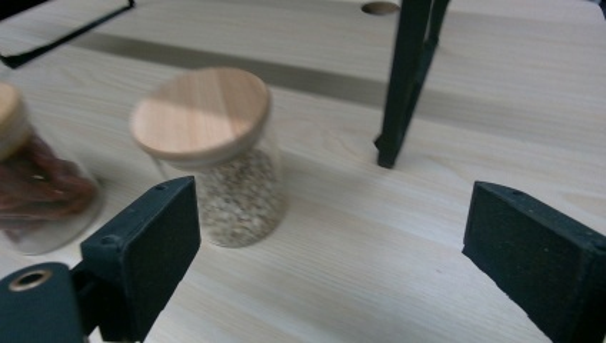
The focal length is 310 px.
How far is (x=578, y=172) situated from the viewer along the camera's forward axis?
0.21m

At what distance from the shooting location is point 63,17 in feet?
1.57

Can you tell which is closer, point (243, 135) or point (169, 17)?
point (243, 135)

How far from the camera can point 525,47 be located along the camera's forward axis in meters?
0.32

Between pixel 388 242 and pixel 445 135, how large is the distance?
0.361 feet

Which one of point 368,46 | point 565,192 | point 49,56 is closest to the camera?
point 565,192

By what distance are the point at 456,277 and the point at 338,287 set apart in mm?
66

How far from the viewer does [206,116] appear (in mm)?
142

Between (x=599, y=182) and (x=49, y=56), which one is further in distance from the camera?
(x=49, y=56)

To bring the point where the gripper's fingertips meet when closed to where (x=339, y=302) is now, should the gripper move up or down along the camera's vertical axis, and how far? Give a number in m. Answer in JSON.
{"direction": "down", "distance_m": 0.064}

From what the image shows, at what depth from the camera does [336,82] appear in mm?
304

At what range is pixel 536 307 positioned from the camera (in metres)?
0.07

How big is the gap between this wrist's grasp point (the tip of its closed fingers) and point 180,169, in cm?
6.7

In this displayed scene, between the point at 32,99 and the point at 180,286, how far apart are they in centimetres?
29.9

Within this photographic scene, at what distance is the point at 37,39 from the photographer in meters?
0.43

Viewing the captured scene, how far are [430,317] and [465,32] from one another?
0.33 m

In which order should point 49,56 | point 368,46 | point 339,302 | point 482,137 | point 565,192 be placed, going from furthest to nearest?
1. point 49,56
2. point 368,46
3. point 482,137
4. point 565,192
5. point 339,302

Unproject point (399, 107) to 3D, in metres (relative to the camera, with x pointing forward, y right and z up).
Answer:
(0.181, 0.057, 0.037)

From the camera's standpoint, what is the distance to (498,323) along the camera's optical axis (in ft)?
0.51

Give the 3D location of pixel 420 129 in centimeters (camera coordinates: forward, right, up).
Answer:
(25.1, 9.6, 3.4)

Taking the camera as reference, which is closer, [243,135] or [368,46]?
[243,135]

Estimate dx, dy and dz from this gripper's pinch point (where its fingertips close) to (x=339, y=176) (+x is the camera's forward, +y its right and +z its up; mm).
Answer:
(112, 18, 3)

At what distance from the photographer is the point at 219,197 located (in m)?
0.16

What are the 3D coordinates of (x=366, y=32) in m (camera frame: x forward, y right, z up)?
(0.371, 0.077, 0.167)

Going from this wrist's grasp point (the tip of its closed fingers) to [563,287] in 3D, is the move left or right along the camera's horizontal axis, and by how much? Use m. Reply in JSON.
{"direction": "right", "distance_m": 0.043}

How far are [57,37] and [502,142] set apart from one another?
553mm

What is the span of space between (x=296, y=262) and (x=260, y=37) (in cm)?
29.9
